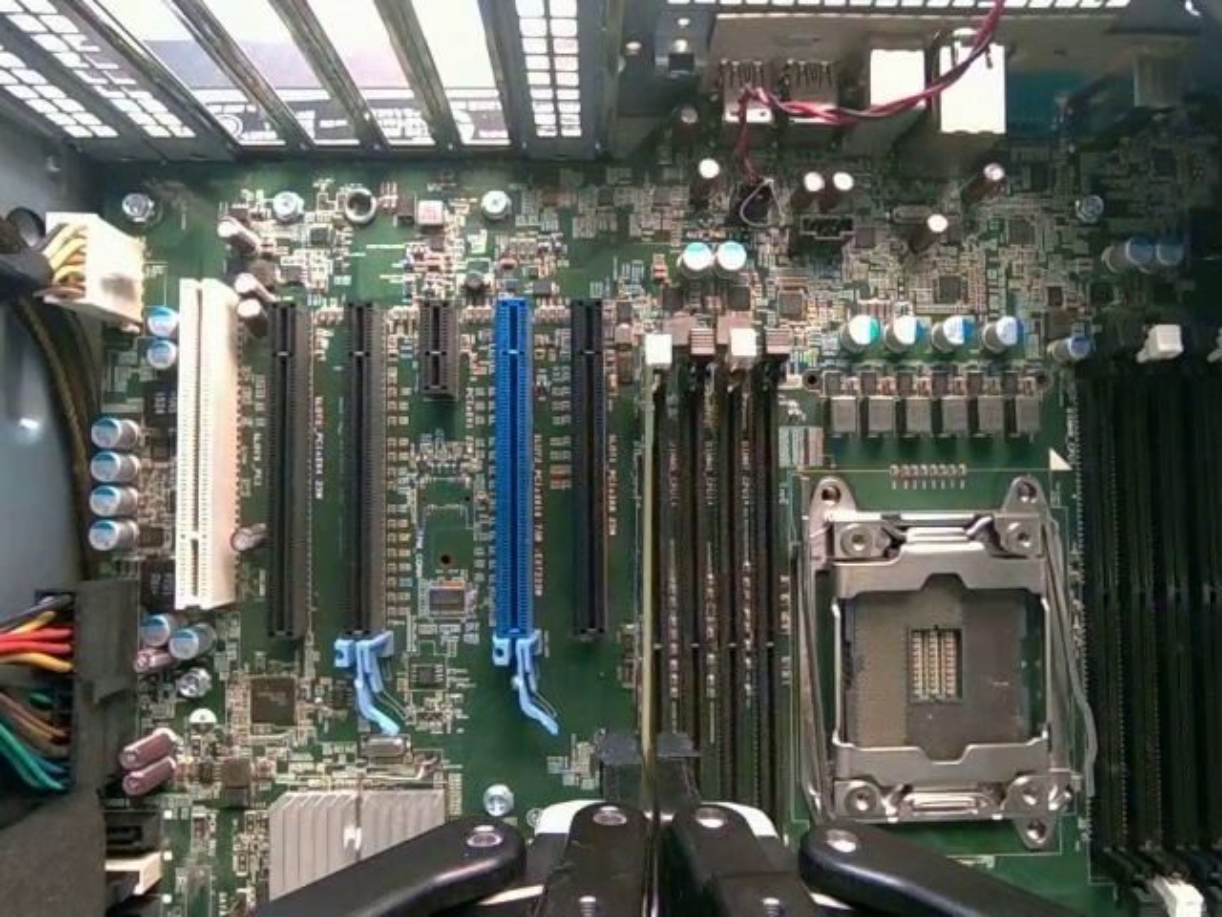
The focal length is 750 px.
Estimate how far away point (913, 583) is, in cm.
20.2
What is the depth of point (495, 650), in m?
0.195
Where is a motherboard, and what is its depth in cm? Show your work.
Pixel: (527, 467)
Edge pixels: (98, 523), (1085, 523)
Size in pixels = 1085 - 98 = 987 px
Actual size ≈ 27.1 cm
Distance = focal length * actual size / size in pixels = 750 * 27.1 / 987 = 20.6 cm
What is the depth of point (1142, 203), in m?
0.217
